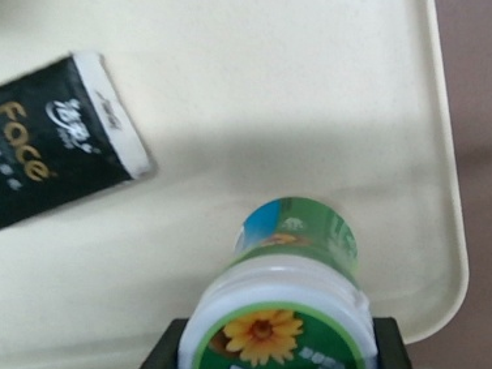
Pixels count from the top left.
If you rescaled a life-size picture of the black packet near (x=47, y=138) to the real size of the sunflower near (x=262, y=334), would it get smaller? yes
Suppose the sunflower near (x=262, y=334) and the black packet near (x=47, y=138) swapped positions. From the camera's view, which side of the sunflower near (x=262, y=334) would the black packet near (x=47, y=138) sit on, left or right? right
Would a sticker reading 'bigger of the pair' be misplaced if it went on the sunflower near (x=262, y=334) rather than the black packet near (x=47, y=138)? yes
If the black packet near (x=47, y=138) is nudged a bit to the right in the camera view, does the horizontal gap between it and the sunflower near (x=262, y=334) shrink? yes
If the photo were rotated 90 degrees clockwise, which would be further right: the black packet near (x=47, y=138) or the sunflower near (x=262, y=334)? the black packet
